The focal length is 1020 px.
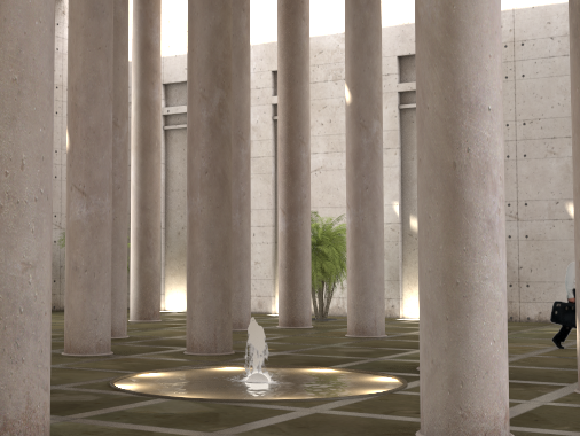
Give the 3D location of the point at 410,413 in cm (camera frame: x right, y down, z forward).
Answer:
(127, 205, 1083)

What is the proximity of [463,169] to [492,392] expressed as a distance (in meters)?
2.00

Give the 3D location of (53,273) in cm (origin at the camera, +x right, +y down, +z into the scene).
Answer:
(-767, 180, 3269)

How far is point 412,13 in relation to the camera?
28.6 metres

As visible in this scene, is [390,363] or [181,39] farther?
[181,39]

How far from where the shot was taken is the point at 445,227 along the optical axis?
922 cm

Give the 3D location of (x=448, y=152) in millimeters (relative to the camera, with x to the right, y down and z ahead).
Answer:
(1428, -596, 9223)

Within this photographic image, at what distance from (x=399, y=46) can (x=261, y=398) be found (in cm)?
1851

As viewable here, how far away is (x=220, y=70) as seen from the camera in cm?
1765

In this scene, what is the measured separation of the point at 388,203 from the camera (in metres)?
28.8

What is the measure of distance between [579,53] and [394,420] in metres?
5.28

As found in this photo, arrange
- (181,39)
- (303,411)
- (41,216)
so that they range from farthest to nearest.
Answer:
1. (181,39)
2. (303,411)
3. (41,216)

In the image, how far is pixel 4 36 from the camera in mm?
8650

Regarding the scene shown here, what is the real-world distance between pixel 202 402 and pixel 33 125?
14.0ft

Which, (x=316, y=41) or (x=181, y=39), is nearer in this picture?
(x=316, y=41)

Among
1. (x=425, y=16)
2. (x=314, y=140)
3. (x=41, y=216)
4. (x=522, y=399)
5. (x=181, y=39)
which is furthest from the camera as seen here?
(x=181, y=39)

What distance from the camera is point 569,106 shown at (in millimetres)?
26335

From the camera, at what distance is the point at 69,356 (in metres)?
17.1

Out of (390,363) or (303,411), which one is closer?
(303,411)

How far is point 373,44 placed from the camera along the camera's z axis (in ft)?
71.4

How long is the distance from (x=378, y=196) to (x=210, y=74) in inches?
222

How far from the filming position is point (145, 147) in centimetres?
2692

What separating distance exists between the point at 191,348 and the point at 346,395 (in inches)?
225
